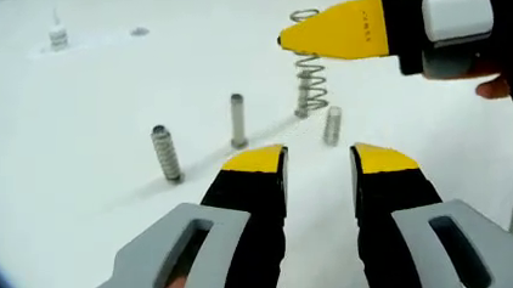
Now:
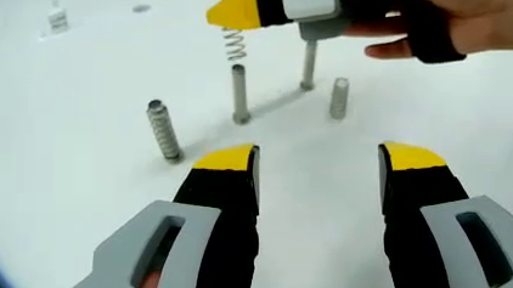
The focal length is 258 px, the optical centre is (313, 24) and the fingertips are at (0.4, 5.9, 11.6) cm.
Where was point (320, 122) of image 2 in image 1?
[314, 148]
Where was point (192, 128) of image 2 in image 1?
[192, 152]
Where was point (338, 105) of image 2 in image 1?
[331, 132]
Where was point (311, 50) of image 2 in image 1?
[305, 81]
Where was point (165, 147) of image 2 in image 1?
[168, 169]
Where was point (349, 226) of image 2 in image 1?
[337, 245]
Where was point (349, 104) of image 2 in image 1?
[341, 131]
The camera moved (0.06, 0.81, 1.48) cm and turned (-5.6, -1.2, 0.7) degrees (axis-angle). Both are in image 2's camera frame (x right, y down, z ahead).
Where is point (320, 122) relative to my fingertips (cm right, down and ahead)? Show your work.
Match in image 1: (314, 148)
Lens distortion: too large to triangulate
Depth by eye ≈ 23.1 cm
Right of the camera ≈ 0.6 cm
Down from the camera ≈ 9.2 cm
Offset = (right, down, depth) - fingertips = (0.6, 9.2, 23.1) - (0.4, 5.9, 11.6) = (0.2, 3.3, 11.5) cm
Would closing now pinch that exact spot? no
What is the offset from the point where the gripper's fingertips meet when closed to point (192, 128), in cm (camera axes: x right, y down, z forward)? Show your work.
Match in image 1: (192, 152)
Lens distortion: too large to triangulate
Depth by eye ≈ 19.8 cm
Right of the camera ≈ -10.8 cm
Down from the camera ≈ 9.2 cm
Offset = (right, down, depth) - fingertips = (-10.8, 9.2, 19.8) - (0.4, 5.9, 11.6) = (-11.2, 3.3, 8.2) cm
Would closing now pinch that exact spot? no
